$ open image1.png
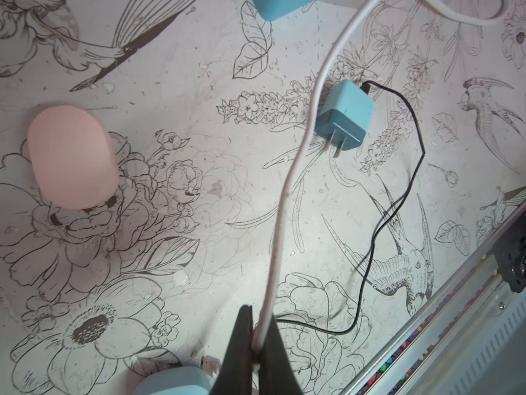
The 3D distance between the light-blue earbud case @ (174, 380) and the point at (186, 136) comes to 168mm.
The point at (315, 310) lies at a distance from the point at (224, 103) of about 197mm.
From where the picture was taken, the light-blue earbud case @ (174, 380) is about 158mm away.
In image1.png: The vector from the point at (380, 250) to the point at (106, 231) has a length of 256mm.
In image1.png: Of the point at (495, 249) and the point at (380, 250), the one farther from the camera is the point at (495, 249).
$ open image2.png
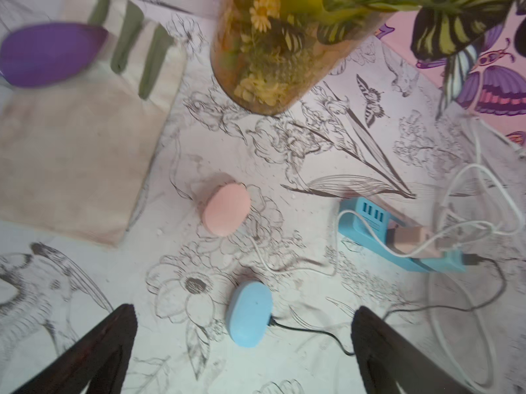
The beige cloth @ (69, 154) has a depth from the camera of 195mm.
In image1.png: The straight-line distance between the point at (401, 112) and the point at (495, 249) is 227mm.
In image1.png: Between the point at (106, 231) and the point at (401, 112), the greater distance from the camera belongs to the point at (401, 112).
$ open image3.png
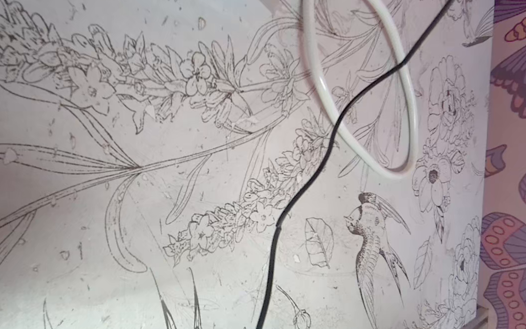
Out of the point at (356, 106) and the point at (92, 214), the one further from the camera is the point at (356, 106).
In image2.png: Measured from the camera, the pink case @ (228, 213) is 237mm away.
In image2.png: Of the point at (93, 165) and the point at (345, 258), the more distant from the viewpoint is the point at (345, 258).
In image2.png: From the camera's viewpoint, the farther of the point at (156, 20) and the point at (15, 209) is the point at (156, 20).
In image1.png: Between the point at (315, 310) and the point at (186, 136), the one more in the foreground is the point at (186, 136).
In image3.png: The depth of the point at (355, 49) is 305mm.
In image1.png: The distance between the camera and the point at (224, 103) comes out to 185mm.
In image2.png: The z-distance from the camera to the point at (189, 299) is 228mm.
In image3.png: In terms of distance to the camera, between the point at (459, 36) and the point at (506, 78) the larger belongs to the point at (506, 78).
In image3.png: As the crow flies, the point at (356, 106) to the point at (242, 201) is 145mm.
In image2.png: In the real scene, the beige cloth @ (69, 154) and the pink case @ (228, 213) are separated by 162mm, point to point.
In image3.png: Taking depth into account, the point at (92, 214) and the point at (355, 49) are 245mm apart.
